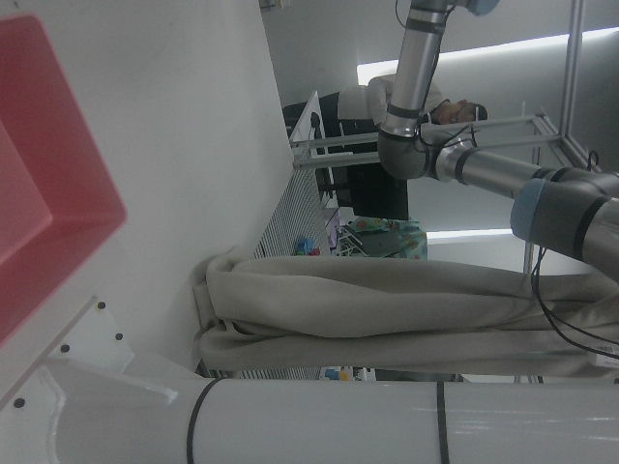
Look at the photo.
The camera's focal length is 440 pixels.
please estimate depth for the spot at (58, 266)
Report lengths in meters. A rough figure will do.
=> About 0.46 m.
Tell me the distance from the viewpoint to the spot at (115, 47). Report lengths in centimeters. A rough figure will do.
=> About 70 cm.
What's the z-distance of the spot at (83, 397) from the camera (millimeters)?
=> About 518 mm.
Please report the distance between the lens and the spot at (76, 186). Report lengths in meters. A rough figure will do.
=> About 0.53 m.
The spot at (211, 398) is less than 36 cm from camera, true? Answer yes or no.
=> No.
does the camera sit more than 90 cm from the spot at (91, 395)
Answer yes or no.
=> No.
